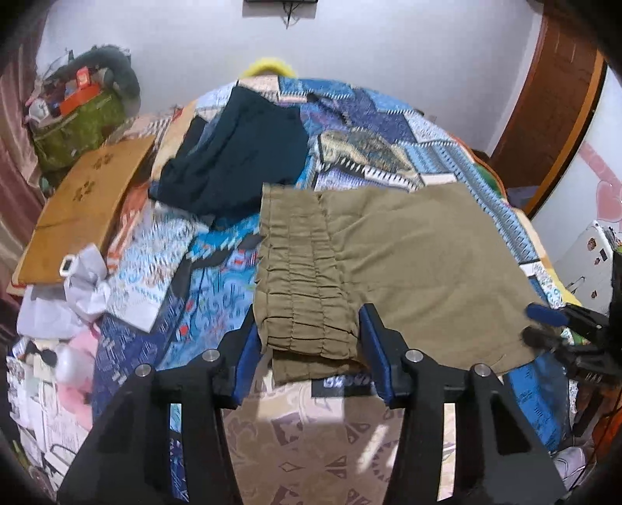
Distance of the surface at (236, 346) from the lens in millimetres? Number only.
84
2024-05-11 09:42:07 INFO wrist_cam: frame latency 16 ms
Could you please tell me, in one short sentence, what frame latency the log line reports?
The log line reports a frame latency of 16 ms.
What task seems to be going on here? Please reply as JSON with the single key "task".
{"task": "folding clothes"}
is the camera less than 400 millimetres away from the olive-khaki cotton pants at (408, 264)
yes
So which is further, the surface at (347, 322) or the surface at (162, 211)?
surface at (162, 211)
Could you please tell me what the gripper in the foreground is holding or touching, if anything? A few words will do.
Apparently the khaki garment
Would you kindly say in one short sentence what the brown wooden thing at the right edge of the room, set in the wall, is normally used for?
It is a door, normally used to enter or leave a room or close it off.
